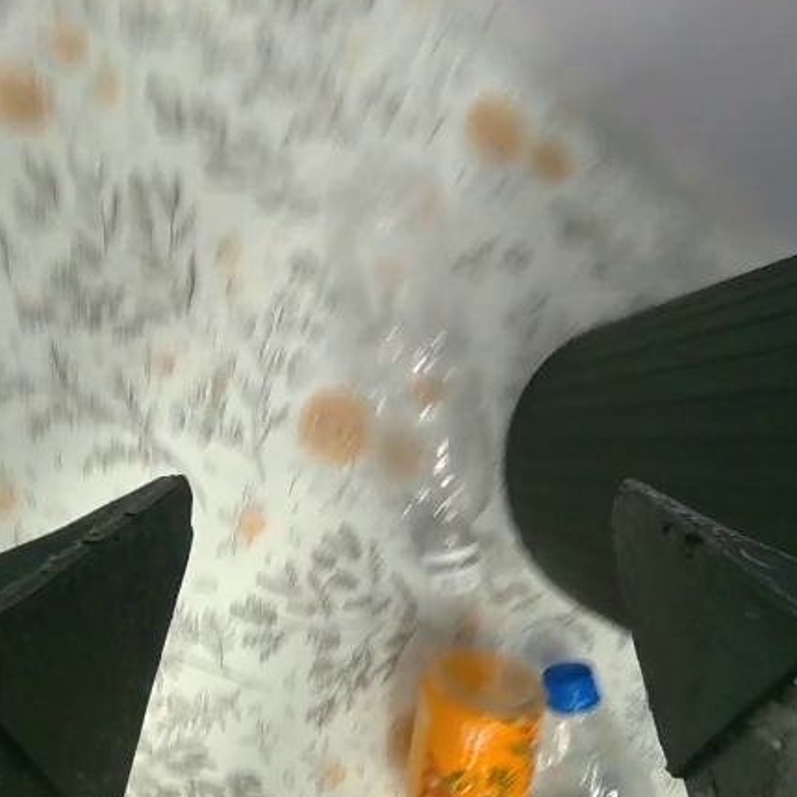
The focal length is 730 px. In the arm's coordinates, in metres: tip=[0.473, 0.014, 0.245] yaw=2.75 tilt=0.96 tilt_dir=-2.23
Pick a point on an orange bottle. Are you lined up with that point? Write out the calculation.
Orange bottle: at (471, 753)
Where the gripper would land if lowered vertically: (235, 454)
Error right in the image ≈ 0.102 m
Error up in the image ≈ -0.139 m
Image right, in the arm's axes = (cos(yaw), sin(yaw)) = (cos(2.75), sin(2.75)) = (-0.924, 0.382)
Image up, in the arm's axes = (-sin(yaw), cos(yaw)) = (-0.382, -0.924)
Move = error right × image right + error up × image up = 0.102 × (-0.924, 0.382) + (-0.139) × (-0.382, -0.924) = (-0.041, 0.167) m
Goal = tip + move = (0.473, 0.014) + (-0.041, 0.167) = (0.432, 0.181) m
Distance to move = √((-0.041)² + 0.167²) = 0.172 m
Lined up (within 0.02 m)? 0.172 ≥ 0.02, so no
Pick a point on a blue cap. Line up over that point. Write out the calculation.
Blue cap: at (571, 688)
Where the gripper would land if lowered vertically: (235, 454)
Error right in the image ≈ 0.177 m
Error up in the image ≈ -0.126 m
Image right, in the arm's axes = (cos(yaw), sin(yaw)) = (cos(2.75), sin(2.75)) = (-0.924, 0.382)
Image up, in the arm's axes = (-sin(yaw), cos(yaw)) = (-0.382, -0.924)
Move = error right × image right + error up × image up = 0.177 × (-0.924, 0.382) + (-0.126) × (-0.382, -0.924) = (-0.115, 0.184) m
Goal = tip + move = (0.473, 0.014) + (-0.115, 0.184) = (0.358, 0.198) m
Distance to move = √((-0.115)² + 0.184²) = 0.217 m
Lined up before the move (within 0.02 m)? 0.217 ≥ 0.02, so no
